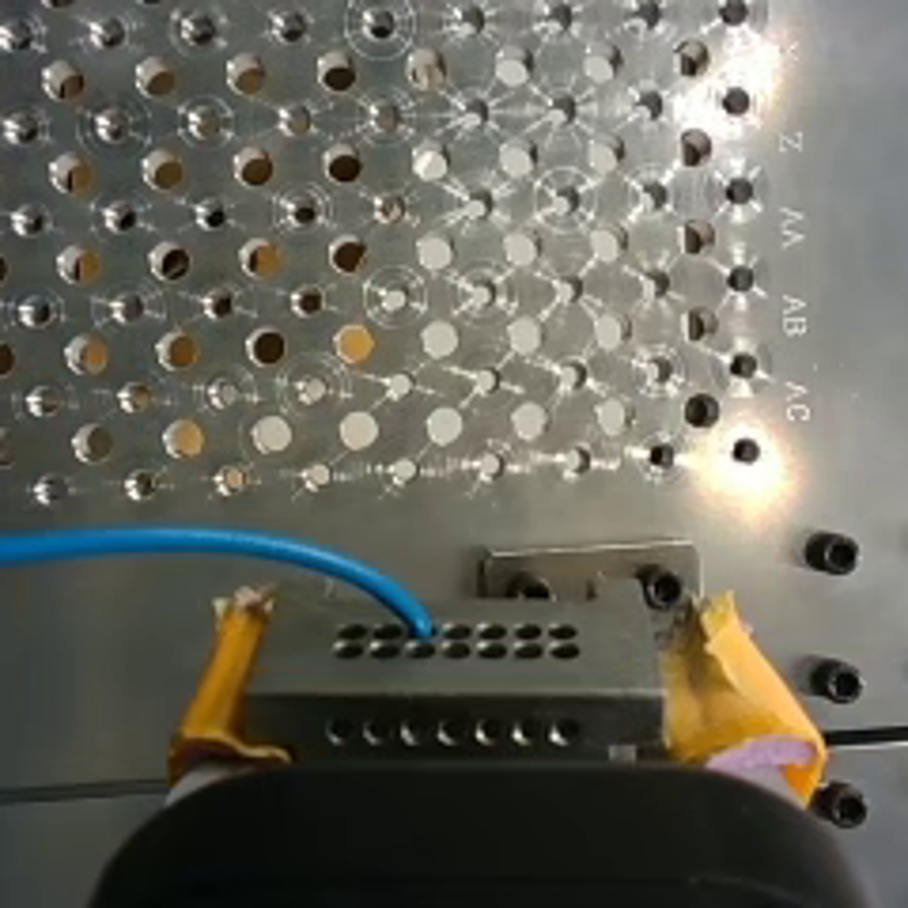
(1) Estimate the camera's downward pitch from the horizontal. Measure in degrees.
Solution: 86 deg.
